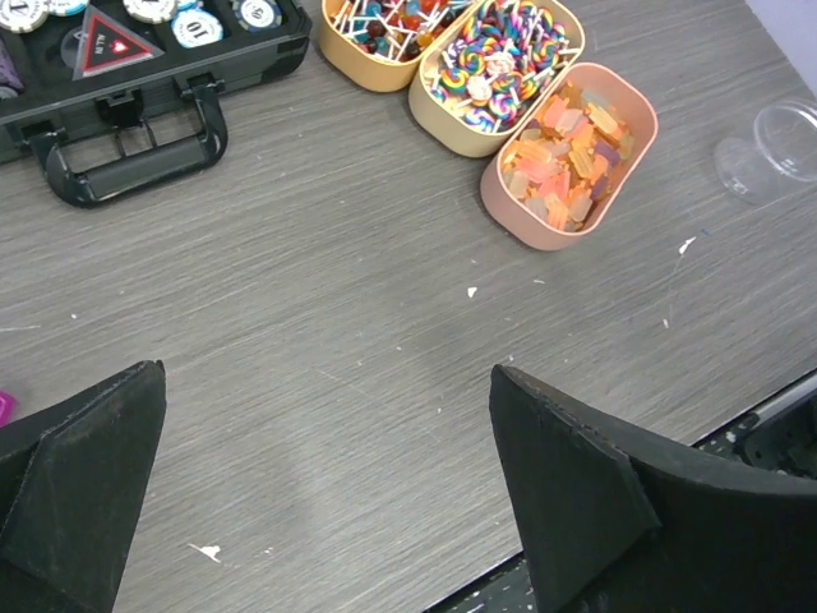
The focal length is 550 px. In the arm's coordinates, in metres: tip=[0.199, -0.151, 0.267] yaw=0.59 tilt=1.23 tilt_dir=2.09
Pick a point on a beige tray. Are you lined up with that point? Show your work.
Beige tray: pixel (472, 143)
Where the gripper would land if lowered straight down: (259, 459)
Error right in the picture ≈ 0.167 m
Error up in the picture ≈ 0.262 m
Picture right, in the arm's axes = (cos(yaw), sin(yaw)) = (cos(0.59), sin(0.59)) = (0.831, 0.556)
Picture up, in the arm's axes = (-sin(yaw), cos(yaw)) = (-0.556, 0.831)
Move = error right · picture right + error up · picture up = 0.167 · (0.831, 0.556) + 0.262 · (-0.556, 0.831) = (-0.007, 0.311) m
New position = tip + move = (0.199, -0.151) + (-0.007, 0.311) = (0.192, 0.160) m
Distance to move = √((-0.007)² + 0.311²) = 0.311 m
Lined up (within 0.02 m)? 0.311 ≥ 0.02, so no
